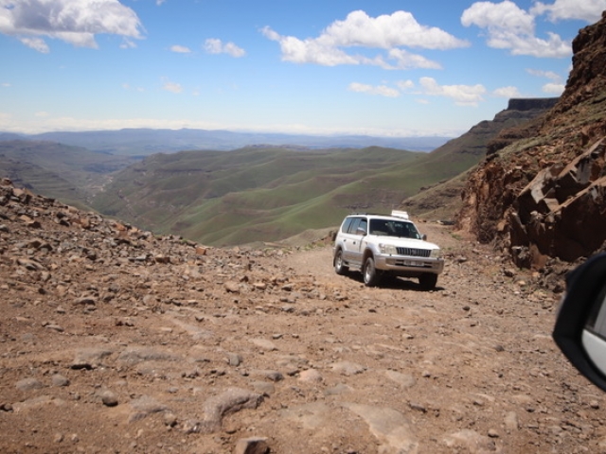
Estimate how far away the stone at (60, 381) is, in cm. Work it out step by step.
Opposite edges: (51, 380), (69, 380)
Real span ≈ 17.2 cm
Span in pixels = 69 - 51 = 18 px
Focal length ≈ 500 px
Depth = focal length * real span / span in pixels = 500 * 17.2 / 18 = 477.8 cm
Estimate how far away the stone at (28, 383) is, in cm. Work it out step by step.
Opposite edges: (15, 386), (40, 382)
Real span ≈ 23.5 cm
Span in pixels = sqrt((40 - 15)^2 + (386 - 382)^2) = 25 px
Depth = focal length * real span / span in pixels = 500 * 23.5 / 25 = 470.0 cm
